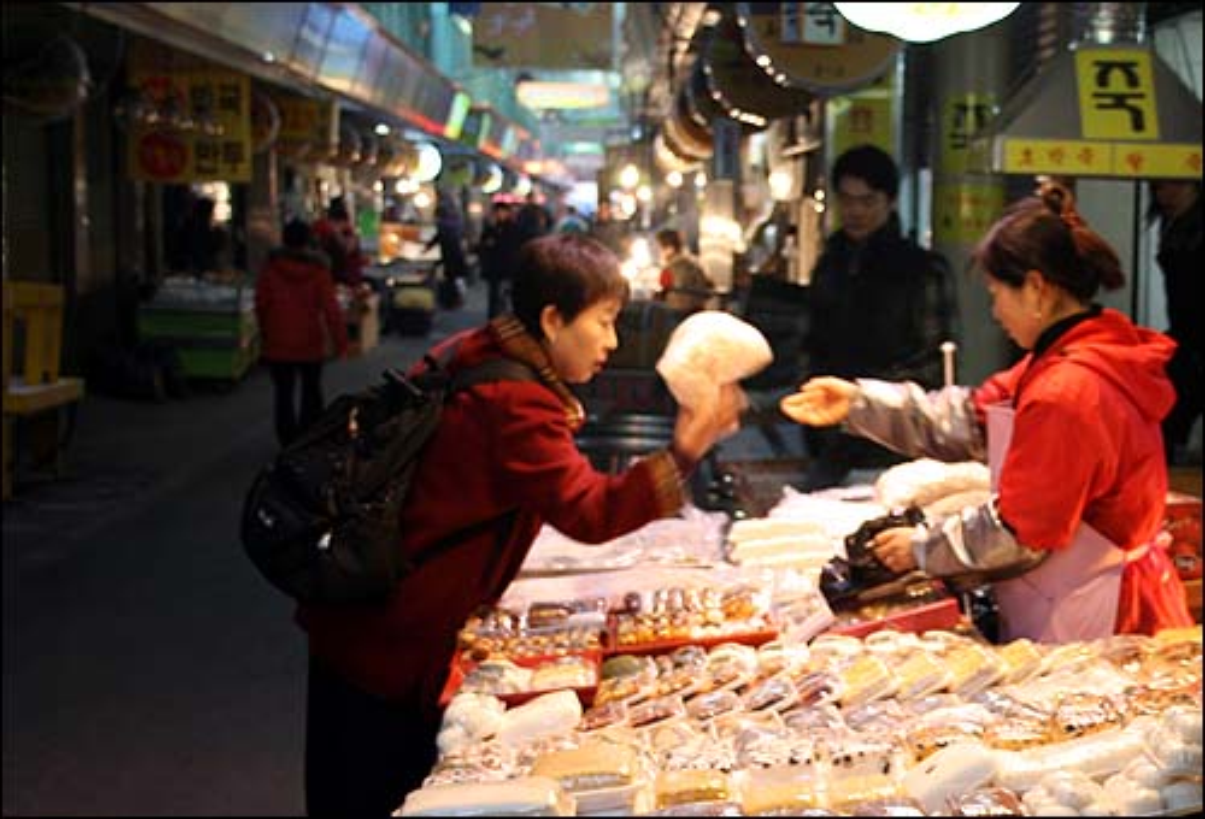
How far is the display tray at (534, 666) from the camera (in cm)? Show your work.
Opposite edges: (446, 680), (599, 679)
True size ≈ 29.6 cm
Apparent size = √((599 - 446)² + (680 - 679)²) = 153 px
Focal length ≈ 1530 px
Distance from the camera = focal length × true size / apparent size = 1530 × 29.6 / 153 = 296.0 cm
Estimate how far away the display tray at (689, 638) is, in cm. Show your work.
Opposite edges: (599, 644), (777, 635)
True size ≈ 35.5 cm
Apparent size = √((777 - 599)² + (644 - 635)²) = 178 px
Distance from the camera = focal length × true size / apparent size = 1530 × 35.5 / 178 = 305.1 cm
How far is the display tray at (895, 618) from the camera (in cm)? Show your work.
Opposite edges: (830, 626), (963, 614)
True size ≈ 27.1 cm
Apparent size = √((963 - 830)² + (626 - 614)²) = 134 px
Distance from the camera = focal length × true size / apparent size = 1530 × 27.1 / 134 = 309.4 cm
